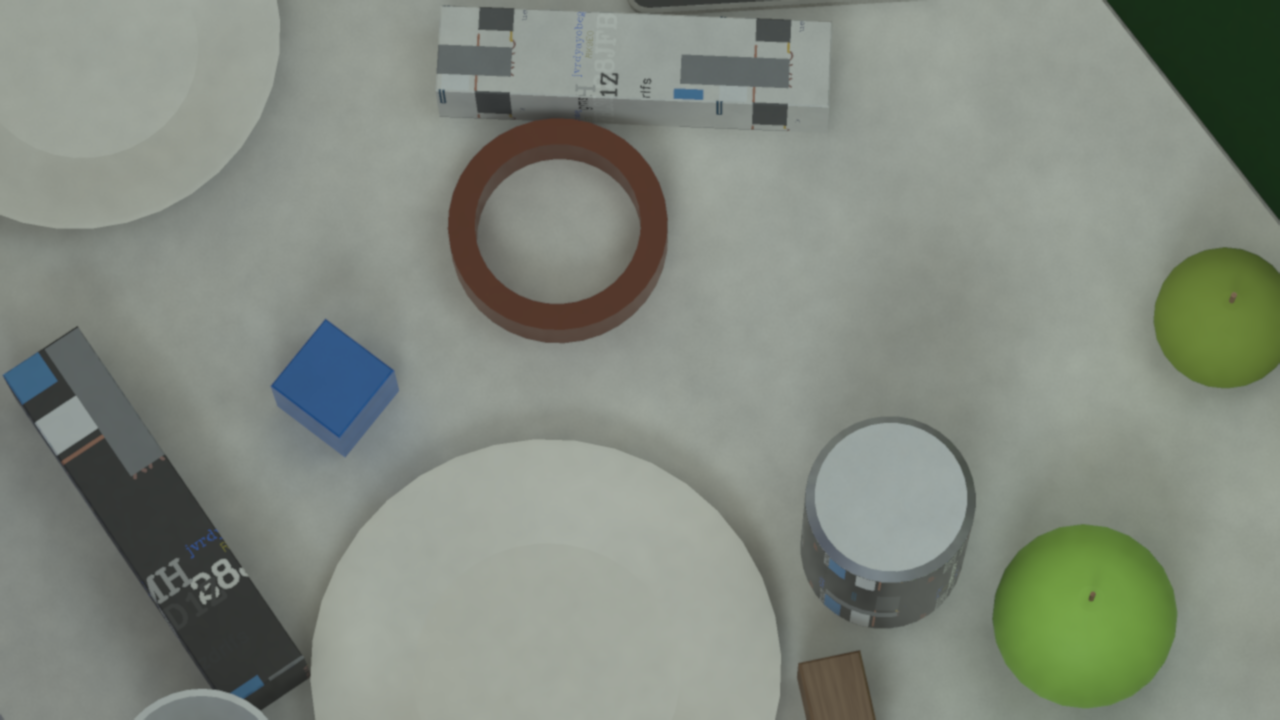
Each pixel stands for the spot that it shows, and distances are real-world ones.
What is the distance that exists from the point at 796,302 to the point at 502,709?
0.233 meters

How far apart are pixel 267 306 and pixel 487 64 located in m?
0.151

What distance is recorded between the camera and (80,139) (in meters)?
2.278

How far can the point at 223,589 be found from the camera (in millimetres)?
2182

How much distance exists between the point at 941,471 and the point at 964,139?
0.215m

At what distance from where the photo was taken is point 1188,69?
114.10 inches

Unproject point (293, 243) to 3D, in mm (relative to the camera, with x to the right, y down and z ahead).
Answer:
(-160, -54, 2269)

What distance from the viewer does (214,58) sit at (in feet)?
7.493

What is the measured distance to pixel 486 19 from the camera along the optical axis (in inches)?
88.66

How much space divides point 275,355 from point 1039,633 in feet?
1.243

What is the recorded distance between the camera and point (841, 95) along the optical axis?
2.284 m

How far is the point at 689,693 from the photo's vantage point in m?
2.208

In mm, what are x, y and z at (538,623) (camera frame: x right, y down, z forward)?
(-46, 119, 2219)

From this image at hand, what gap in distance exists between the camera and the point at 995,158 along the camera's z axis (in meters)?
2.275

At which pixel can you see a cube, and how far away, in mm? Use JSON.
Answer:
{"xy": [335, 387], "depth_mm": 2210}
